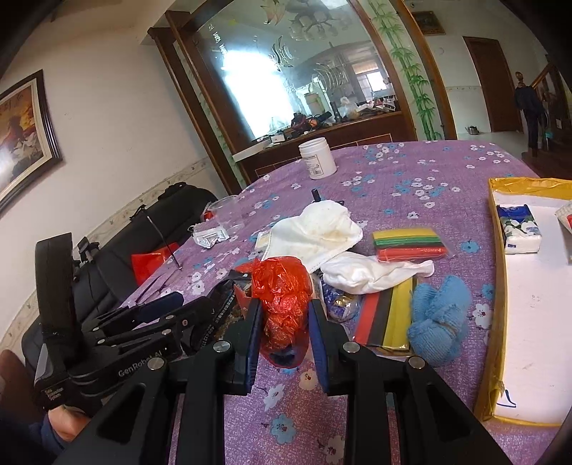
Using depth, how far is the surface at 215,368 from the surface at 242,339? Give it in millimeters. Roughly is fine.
22 mm
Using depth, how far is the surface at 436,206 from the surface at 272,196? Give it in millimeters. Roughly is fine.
457 mm
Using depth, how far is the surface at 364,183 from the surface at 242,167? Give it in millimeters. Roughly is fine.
1355 mm
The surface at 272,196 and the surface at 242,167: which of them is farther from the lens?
the surface at 242,167
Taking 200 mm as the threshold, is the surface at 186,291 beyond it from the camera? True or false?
true
